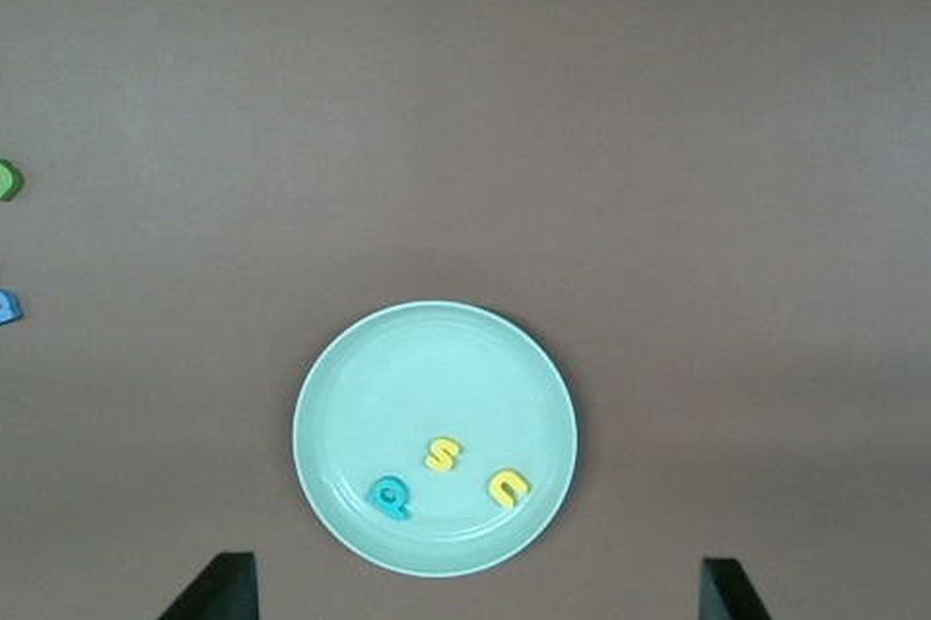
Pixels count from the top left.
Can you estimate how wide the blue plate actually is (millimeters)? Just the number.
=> 197
